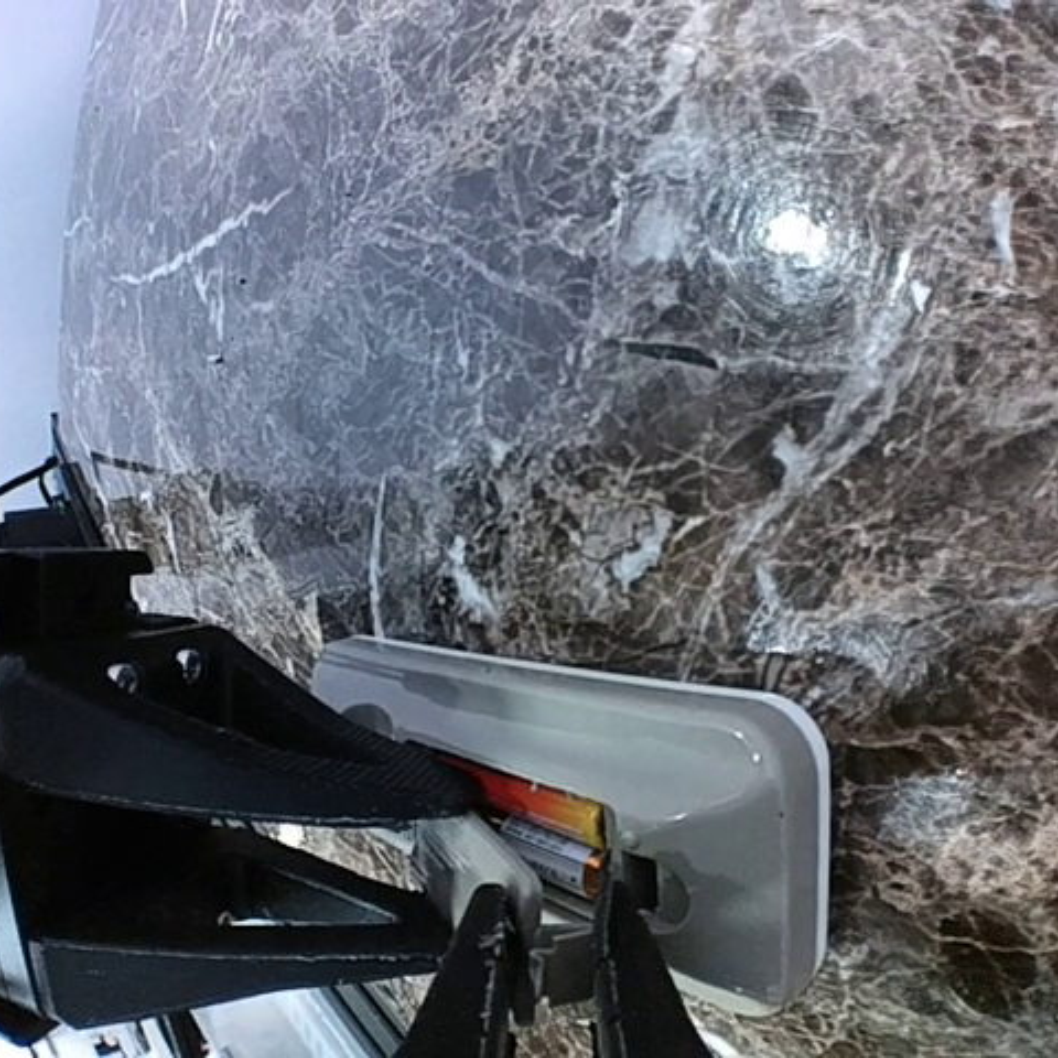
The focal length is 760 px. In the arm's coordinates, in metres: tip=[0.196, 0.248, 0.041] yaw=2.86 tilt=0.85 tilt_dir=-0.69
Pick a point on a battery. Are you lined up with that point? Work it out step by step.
Battery: at (560, 860)
Spot straight below the gripper: (633, 865)
Offset right in the picture ≈ -0.011 m
Offset up in the picture ≈ -0.002 m
Picture right, in the arm's axes = (cos(yaw), sin(yaw)) = (cos(2.86), sin(2.86)) = (-0.961, 0.278)
Picture up, in the arm's axes = (-sin(yaw), cos(yaw)) = (-0.278, -0.961)
Move = offset right × picture right + offset up × picture up = -0.011 × (-0.961, 0.278) + (-0.002) × (-0.278, -0.961) = (0.011, -0.001) m
Target = tip + move = (0.196, 0.248) + (0.011, -0.001) = (0.207, 0.247) m
Distance to move = √(0.011² + (-0.001)²) = 0.011 m
Lined up (within 0.02 m)? 0.011 < 0.02, so yes
